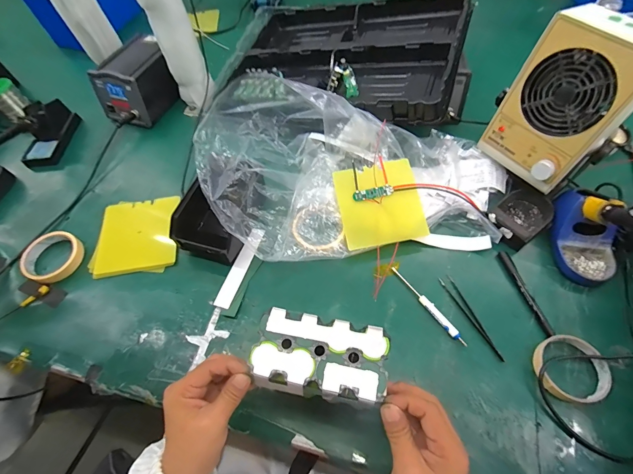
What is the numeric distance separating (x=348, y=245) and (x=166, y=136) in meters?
0.497

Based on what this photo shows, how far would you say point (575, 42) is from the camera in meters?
0.417

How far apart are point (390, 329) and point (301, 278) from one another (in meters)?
0.155

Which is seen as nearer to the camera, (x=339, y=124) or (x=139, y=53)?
(x=339, y=124)

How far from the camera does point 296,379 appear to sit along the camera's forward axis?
1.037 ft

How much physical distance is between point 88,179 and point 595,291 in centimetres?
88.7

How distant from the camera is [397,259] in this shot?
0.522m

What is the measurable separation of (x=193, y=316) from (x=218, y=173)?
0.226 m

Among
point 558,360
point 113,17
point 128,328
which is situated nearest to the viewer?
point 558,360

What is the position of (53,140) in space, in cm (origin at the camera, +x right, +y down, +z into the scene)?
(-57.0, -21.0, 70.7)

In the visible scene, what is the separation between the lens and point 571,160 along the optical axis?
0.471 m

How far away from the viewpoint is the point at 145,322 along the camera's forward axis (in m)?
0.493

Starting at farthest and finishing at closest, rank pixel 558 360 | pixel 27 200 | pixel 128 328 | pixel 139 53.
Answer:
pixel 139 53, pixel 27 200, pixel 128 328, pixel 558 360

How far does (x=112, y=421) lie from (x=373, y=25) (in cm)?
127.9

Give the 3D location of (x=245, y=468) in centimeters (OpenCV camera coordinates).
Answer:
(-11.2, 36.5, 51.2)

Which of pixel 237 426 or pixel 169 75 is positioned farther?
pixel 169 75

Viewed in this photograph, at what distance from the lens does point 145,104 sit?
0.695m

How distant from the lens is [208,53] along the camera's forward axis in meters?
0.845

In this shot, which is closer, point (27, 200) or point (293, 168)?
point (293, 168)

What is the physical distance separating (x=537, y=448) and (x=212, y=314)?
455 mm

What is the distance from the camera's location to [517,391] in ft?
1.367

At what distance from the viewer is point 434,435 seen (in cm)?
28.8

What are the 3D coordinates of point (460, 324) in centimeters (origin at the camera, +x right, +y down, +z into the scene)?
(20.6, 12.5, 46.6)
